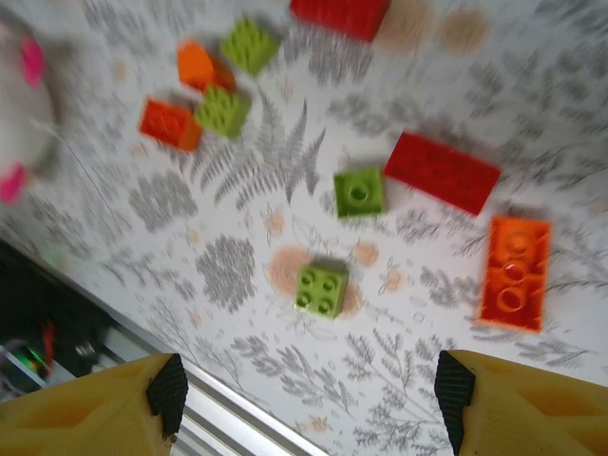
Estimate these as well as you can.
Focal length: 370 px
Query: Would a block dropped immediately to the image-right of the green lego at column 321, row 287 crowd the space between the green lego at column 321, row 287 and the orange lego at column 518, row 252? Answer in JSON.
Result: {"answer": "yes"}
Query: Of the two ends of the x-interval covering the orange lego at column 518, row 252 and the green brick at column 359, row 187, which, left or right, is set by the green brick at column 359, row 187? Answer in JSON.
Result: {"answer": "left"}
